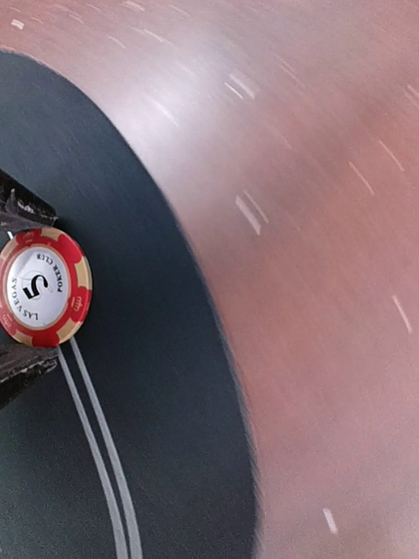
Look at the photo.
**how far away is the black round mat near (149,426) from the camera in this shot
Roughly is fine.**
approx. 9 cm

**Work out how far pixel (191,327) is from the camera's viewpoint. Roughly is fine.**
approx. 9 cm

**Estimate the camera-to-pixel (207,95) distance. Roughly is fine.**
approx. 9 cm

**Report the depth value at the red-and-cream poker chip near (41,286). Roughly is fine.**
approx. 9 cm

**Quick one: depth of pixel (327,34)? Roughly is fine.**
approx. 9 cm

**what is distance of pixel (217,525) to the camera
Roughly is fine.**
approx. 9 cm

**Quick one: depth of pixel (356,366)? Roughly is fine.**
approx. 9 cm

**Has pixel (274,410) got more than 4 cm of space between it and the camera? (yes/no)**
yes

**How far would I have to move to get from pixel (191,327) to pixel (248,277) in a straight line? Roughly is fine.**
approx. 2 cm

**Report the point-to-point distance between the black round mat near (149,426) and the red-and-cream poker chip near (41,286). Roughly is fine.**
approx. 5 cm

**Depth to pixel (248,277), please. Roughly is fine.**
approx. 9 cm

